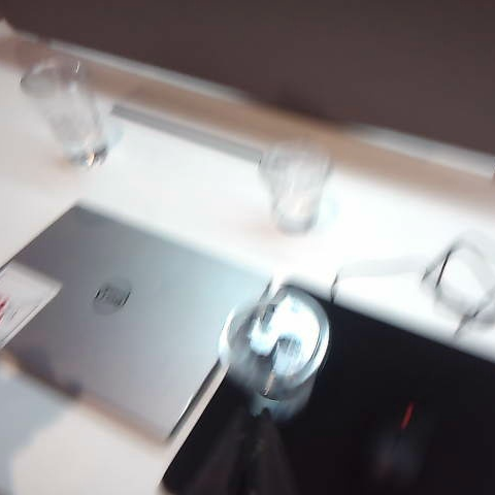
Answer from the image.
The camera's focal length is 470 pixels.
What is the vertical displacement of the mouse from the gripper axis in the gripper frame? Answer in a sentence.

You need 307 millimeters down.

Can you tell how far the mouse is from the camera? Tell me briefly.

446 millimeters from the camera.

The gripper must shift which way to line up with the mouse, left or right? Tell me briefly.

Right, as far as I can tell.

